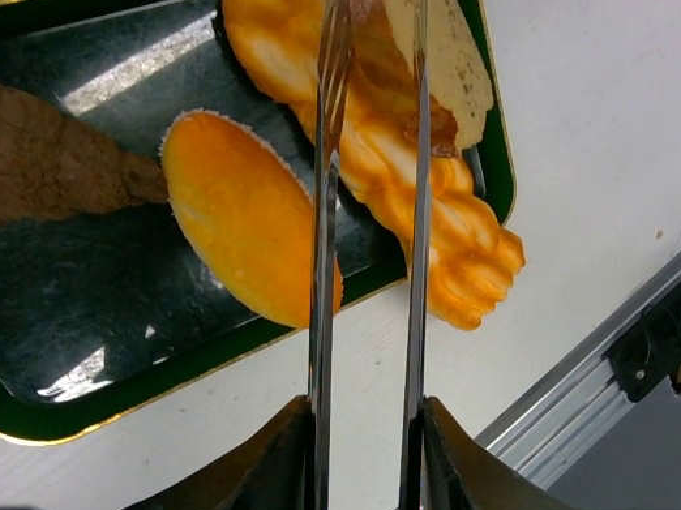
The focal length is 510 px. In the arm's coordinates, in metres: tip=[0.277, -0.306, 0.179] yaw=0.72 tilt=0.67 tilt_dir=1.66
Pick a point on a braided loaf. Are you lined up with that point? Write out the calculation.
Braided loaf: pixel (458, 244)
Where the gripper would land if lowered straight down: (280, 296)
Error right in the image ≈ 0.106 m
Error up in the image ≈ 0.016 m
Image right, in the arm's axes = (cos(yaw), sin(yaw)) = (cos(0.72), sin(0.72)) = (0.752, 0.659)
Image up, in the arm's axes = (-sin(yaw), cos(yaw)) = (-0.659, 0.752)
Move = error right × image right + error up × image up = 0.106 × (0.752, 0.659) + 0.016 × (-0.659, 0.752) = (0.069, 0.082) m
Target = tip + move = (0.277, -0.306) + (0.069, 0.082) = (0.346, -0.224) m
Length of the move = √(0.069² + 0.082²) = 0.107 m
Lined up (within 0.02 m)? 0.107 ≥ 0.02, so no
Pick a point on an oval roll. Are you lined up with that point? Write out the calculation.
Oval roll: pixel (242, 211)
Where the gripper would land if lowered straight down: (280, 296)
Error right in the image ≈ -0.016 m
Error up in the image ≈ 0.042 m
Image right, in the arm's axes = (cos(yaw), sin(yaw)) = (cos(0.72), sin(0.72)) = (0.752, 0.659)
Image up, in the arm's axes = (-sin(yaw), cos(yaw)) = (-0.659, 0.752)
Move = error right × image right + error up × image up = -0.016 × (0.752, 0.659) + 0.042 × (-0.659, 0.752) = (-0.040, 0.021) m
Target = tip + move = (0.277, -0.306) + (-0.040, 0.021) = (0.237, -0.285) m
Length of the move = √((-0.040)² + 0.021²) = 0.045 m
Lined up (within 0.02 m)? 0.045 ≥ 0.02, so no
